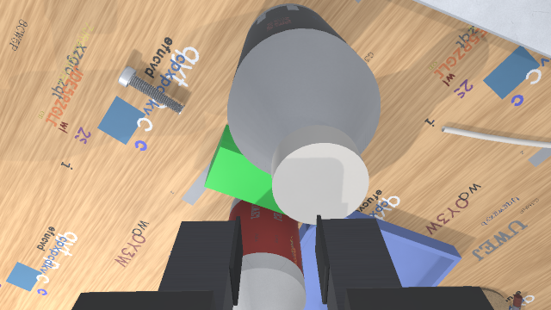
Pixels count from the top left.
The distance from the camera to the bolt located at 147,89 is 282 millimetres.
The bottle located at 301,95 lies at roughly 129 millimetres from the camera.
In camera coordinates, the point at 273,138 has a depth of 129 millimetres.
The camera is separated from the point at 288,195 by 112 millimetres.
The point at 159,244 is farther from the camera than the point at 285,207 by 257 millimetres.
Along the camera's viewing axis, the point at 462,192 is 347 millimetres out.
